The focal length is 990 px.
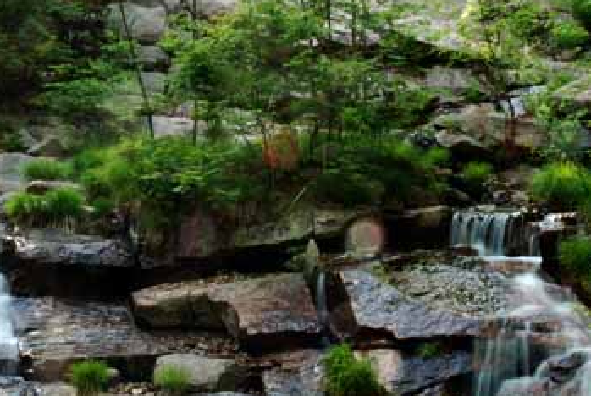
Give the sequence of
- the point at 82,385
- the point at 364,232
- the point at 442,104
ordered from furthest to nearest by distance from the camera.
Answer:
the point at 442,104 > the point at 364,232 > the point at 82,385

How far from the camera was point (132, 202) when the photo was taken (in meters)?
13.0

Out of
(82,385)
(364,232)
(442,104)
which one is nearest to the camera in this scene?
(82,385)

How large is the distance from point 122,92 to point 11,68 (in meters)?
3.17

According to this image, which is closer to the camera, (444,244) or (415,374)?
(415,374)

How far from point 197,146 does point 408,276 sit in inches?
136

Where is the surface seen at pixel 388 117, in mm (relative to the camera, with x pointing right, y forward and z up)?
(1306, 13786, 1133)

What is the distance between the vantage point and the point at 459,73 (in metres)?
17.1

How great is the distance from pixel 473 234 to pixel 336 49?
3298mm

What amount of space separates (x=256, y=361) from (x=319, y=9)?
4750mm

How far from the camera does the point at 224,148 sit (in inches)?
512

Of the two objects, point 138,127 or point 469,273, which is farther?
point 138,127

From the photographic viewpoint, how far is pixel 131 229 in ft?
42.3

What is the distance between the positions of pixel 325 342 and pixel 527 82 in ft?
21.0

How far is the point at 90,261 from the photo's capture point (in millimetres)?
12545

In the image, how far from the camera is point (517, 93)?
611 inches

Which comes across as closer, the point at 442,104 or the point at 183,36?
the point at 183,36

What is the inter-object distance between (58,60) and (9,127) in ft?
5.06

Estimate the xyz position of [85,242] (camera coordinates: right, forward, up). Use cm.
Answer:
(-271, 1273, -57)

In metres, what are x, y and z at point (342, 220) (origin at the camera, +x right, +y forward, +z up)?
(0.60, 12.45, -0.28)

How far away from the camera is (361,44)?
45.1 ft

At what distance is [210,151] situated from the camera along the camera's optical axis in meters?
12.8

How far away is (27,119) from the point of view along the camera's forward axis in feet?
58.5
